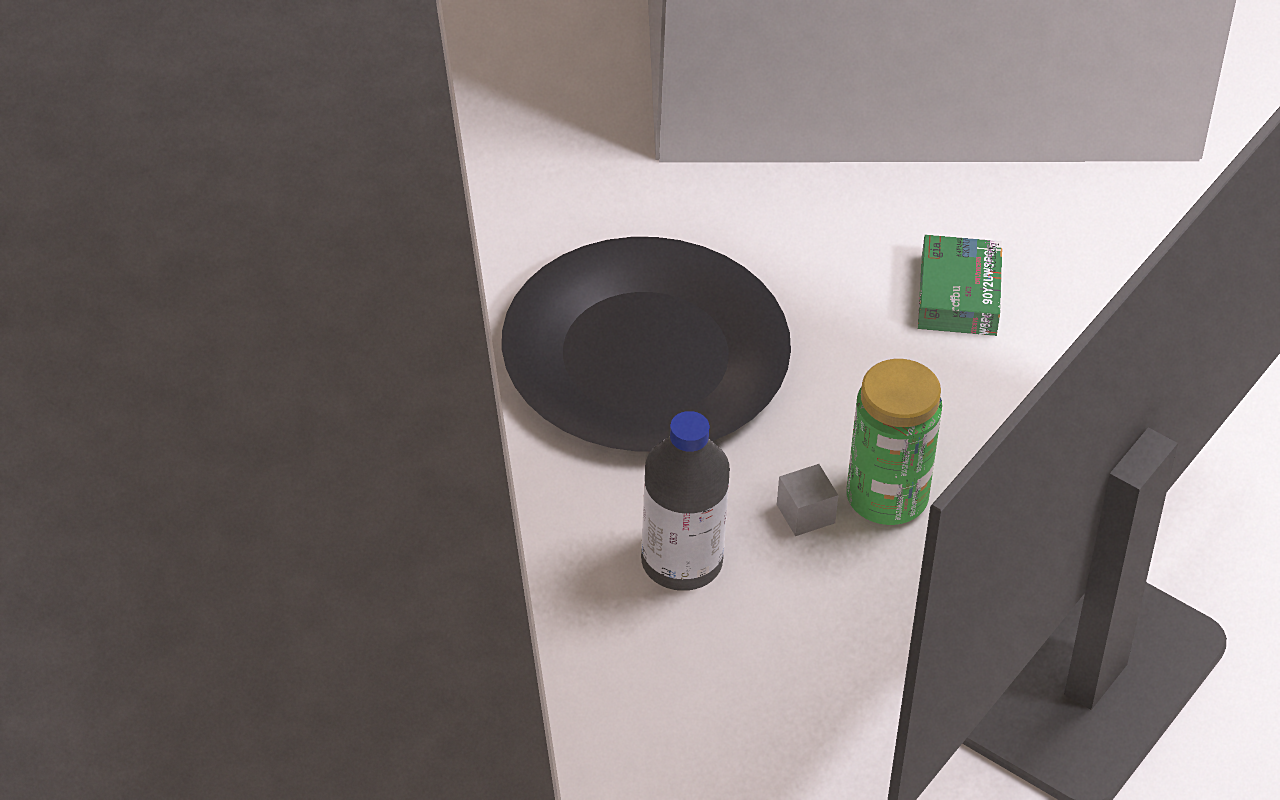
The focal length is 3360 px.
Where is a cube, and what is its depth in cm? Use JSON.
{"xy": [807, 499], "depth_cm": 271.8}
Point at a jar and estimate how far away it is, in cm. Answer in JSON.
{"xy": [894, 441], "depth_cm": 266.3}
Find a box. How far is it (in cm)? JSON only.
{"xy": [960, 285], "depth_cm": 288.8}
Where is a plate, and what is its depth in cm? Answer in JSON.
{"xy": [645, 341], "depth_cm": 286.9}
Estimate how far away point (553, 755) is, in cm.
259.1
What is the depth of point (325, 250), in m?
3.884
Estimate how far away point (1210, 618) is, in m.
2.682
